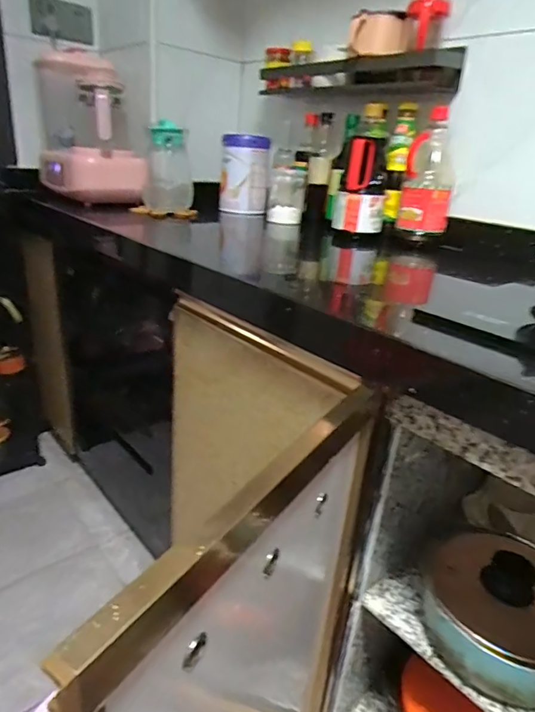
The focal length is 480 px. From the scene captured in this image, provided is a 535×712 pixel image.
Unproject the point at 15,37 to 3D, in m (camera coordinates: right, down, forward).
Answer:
(-0.629, -0.794, 1.192)

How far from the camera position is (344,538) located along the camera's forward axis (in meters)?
0.592

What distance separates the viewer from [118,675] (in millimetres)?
237

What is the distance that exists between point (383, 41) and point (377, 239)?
380 mm

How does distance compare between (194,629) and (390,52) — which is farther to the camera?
(390,52)

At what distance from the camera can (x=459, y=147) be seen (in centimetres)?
97.2

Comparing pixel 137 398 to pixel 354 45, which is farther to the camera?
pixel 137 398

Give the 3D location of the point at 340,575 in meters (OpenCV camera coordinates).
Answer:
(0.094, 0.286, 0.620)

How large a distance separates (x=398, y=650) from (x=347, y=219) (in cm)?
78.9

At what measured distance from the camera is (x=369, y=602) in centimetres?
67.9

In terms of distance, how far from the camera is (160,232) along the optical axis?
4.064ft

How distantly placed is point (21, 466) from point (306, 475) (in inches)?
54.46

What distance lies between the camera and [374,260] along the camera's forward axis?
40.95 inches

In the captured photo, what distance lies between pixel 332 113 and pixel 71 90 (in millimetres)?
670

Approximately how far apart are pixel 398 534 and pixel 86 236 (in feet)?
3.783

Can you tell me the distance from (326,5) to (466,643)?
1601 millimetres

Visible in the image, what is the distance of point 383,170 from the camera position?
99.2cm

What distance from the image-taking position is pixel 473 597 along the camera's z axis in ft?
2.088

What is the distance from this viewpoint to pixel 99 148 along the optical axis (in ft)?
3.806

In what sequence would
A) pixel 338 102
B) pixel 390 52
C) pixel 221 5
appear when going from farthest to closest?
1. pixel 221 5
2. pixel 338 102
3. pixel 390 52

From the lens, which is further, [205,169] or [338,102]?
[205,169]

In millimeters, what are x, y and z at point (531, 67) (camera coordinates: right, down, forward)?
(474, -520, 860)

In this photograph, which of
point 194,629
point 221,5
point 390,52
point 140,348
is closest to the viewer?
point 194,629
